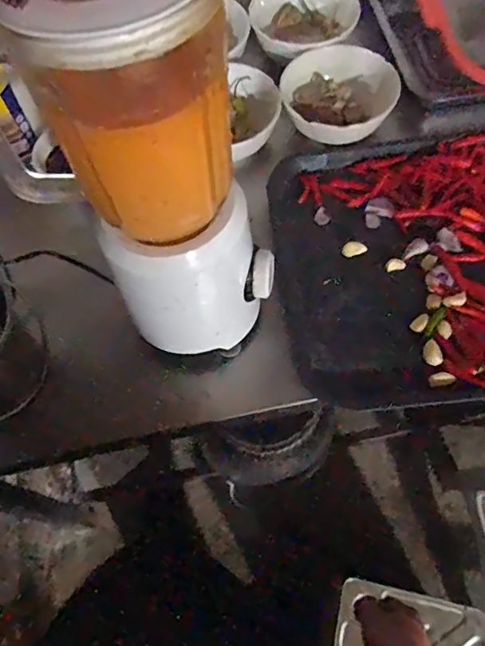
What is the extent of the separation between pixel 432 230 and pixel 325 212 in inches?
5.04

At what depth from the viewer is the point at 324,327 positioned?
564 millimetres

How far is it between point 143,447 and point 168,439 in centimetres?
2.8

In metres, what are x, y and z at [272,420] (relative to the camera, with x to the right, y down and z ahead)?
(0.033, 0.106, 0.548)

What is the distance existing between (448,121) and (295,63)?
0.22 metres

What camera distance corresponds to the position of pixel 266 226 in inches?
24.77

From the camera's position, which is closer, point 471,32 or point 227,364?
point 227,364

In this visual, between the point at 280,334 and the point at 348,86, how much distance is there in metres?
0.37

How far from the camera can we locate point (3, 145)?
0.36 meters

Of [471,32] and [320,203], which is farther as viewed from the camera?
[471,32]

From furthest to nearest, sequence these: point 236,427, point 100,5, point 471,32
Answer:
point 471,32 → point 236,427 → point 100,5

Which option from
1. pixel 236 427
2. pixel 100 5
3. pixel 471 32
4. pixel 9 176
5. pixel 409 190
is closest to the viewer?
pixel 100 5

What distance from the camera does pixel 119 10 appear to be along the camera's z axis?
0.24m

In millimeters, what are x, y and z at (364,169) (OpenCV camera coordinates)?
(157, -197, 645)

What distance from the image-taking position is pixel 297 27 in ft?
2.56

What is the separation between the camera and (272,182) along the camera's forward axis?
650mm

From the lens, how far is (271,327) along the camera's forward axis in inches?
22.18

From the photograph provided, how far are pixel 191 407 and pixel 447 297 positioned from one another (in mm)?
306

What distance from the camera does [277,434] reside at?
1.796 feet

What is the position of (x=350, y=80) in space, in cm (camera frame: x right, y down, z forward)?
(14.8, -33.3, 69.1)

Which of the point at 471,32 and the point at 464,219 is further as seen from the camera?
the point at 471,32

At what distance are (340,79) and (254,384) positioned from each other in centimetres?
44.4

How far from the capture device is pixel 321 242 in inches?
23.91
